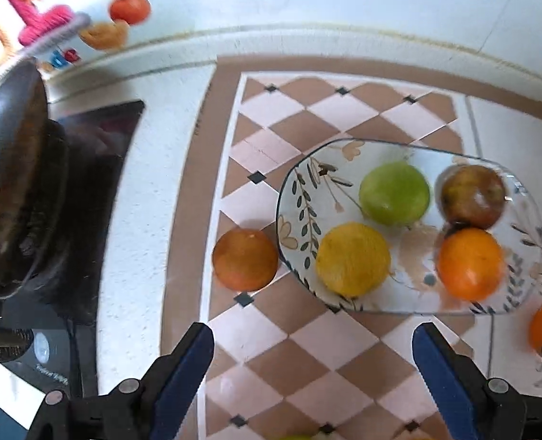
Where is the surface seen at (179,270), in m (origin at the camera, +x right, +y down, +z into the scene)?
(-0.092, 0.048, 0.277)

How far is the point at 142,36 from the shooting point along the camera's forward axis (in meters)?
0.319

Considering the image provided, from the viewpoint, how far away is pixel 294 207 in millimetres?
259

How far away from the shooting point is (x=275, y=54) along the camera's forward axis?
0.337 meters

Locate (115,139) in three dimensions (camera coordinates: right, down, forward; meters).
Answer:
(-0.208, -0.108, 0.339)

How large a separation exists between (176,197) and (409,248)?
0.240 meters

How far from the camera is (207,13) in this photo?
11.36 inches

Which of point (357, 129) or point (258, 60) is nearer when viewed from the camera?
point (357, 129)

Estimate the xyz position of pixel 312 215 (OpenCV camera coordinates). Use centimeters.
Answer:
(3.8, -0.4, 26.5)

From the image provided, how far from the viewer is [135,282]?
280 millimetres

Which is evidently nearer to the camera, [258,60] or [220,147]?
[220,147]

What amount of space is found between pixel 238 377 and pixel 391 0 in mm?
423

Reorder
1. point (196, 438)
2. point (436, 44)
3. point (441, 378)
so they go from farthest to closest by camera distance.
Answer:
point (436, 44) → point (196, 438) → point (441, 378)

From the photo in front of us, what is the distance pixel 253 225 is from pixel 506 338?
289 mm

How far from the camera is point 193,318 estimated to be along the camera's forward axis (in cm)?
26.2

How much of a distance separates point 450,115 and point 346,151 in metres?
0.158

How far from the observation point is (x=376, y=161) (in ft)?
0.869

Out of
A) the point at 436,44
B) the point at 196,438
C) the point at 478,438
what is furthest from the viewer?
the point at 436,44

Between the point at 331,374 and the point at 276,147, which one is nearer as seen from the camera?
the point at 331,374

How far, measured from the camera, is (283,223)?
250 mm

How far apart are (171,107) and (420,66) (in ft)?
1.071

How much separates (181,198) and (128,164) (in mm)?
95

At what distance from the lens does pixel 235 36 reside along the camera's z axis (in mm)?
314
